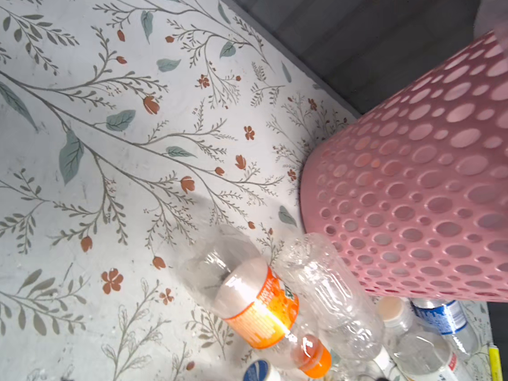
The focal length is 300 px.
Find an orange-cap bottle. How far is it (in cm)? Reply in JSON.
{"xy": [229, 277], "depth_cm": 23.4}
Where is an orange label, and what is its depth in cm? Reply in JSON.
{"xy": [262, 324], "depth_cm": 23.3}
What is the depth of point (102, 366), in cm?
20.8
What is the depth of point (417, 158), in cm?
25.0
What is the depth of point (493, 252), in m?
0.227
